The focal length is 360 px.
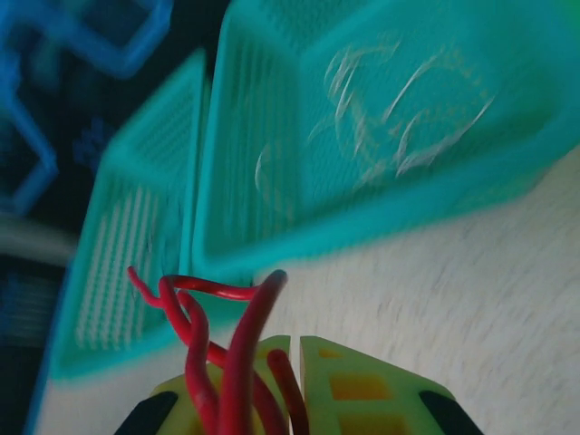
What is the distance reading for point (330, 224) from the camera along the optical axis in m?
0.196

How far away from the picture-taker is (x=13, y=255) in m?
0.791

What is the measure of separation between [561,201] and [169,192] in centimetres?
52.2

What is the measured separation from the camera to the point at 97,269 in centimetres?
47.1

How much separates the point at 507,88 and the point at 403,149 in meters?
0.085

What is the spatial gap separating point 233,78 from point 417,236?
25.0cm

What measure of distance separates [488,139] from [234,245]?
8.27 inches

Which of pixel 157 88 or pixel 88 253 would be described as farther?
pixel 157 88

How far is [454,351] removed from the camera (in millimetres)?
228

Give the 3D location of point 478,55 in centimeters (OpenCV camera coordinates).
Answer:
(15.1, -13.4, 28.4)

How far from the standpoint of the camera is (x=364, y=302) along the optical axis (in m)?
0.284

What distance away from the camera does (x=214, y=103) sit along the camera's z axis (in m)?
0.351

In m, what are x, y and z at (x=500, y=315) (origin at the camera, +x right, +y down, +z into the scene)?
(0.130, 0.059, 0.218)

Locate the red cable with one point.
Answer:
(237,344)

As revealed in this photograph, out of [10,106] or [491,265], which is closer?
[491,265]

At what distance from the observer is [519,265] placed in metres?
0.220

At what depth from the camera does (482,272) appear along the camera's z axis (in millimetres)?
233

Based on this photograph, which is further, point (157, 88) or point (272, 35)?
point (157, 88)
